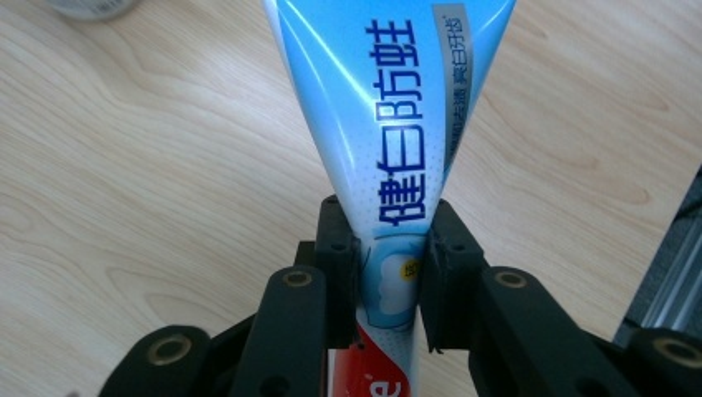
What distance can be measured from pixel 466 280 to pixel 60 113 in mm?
262

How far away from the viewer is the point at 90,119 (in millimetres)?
224

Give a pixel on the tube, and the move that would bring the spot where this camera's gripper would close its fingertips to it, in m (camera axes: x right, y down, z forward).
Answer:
(389, 108), offset (-0.001, -0.027, -0.040)

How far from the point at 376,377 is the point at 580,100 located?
0.786 feet

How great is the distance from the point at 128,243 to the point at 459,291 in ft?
0.703

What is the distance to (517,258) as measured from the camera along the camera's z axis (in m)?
0.233

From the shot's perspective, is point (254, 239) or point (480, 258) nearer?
point (480, 258)

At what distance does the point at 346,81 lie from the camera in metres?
0.071

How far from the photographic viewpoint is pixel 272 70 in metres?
0.233

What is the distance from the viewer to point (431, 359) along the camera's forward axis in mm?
226

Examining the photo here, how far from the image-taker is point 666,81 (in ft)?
0.813

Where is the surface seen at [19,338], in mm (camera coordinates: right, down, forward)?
(-196, 82, 212)

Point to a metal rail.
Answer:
[671, 282]

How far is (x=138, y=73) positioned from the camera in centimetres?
22.8

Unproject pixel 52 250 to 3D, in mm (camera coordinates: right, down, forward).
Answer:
(-181, 31, 216)

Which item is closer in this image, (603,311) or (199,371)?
(199,371)

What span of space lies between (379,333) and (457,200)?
15.8 centimetres

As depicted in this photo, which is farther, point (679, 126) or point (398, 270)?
point (679, 126)

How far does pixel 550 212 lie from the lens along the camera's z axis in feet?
0.775
